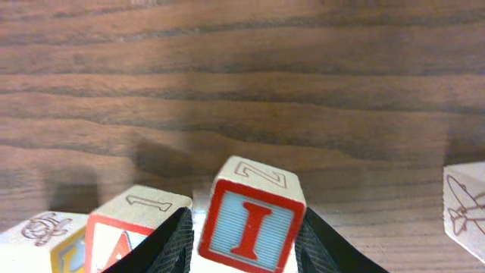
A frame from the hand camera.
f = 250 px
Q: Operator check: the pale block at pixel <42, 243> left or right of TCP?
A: left
